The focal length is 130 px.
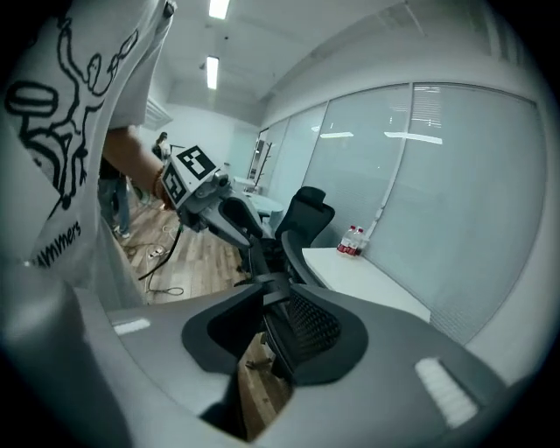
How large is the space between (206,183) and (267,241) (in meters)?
1.047

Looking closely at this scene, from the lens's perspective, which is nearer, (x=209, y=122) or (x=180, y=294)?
(x=180, y=294)

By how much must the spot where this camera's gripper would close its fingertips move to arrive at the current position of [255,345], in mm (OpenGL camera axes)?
(-160, -767, -584)

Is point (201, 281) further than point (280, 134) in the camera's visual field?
No

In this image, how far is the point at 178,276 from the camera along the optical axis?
3.243 ft

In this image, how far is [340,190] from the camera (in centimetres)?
116.5

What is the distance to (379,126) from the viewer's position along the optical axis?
810 mm

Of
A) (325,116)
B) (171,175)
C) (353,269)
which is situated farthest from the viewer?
(325,116)

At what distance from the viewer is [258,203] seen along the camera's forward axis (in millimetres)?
1634

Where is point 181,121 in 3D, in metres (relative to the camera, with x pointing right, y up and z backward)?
(-2.743, 2.829, -2.639)

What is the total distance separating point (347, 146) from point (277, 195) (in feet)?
4.504

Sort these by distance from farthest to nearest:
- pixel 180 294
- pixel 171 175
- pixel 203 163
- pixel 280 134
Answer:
pixel 280 134 > pixel 180 294 > pixel 203 163 > pixel 171 175

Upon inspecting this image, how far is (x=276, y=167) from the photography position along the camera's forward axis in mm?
2366

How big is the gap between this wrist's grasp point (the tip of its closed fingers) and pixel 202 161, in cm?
21.8

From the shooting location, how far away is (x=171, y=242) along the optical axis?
1.323 meters

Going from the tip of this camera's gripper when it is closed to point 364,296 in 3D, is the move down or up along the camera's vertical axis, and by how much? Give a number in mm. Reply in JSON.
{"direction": "down", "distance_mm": 280}

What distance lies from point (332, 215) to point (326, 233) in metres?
0.331

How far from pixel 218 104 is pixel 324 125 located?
11.271 ft

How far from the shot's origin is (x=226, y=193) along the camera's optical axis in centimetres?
24.3

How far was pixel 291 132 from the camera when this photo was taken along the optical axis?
2.020 metres

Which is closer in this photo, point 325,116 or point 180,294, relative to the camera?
point 180,294

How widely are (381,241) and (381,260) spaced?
13.3 cm

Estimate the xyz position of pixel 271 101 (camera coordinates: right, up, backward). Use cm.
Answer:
(-24.0, 346.6, -302.5)

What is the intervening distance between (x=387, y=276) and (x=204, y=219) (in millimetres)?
1062

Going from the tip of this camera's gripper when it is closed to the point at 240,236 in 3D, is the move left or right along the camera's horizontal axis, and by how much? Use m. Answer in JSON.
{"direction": "left", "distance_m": 0.059}

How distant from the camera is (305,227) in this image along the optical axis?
3.687 feet

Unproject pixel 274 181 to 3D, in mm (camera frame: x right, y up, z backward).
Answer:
(-108, 768, -2411)
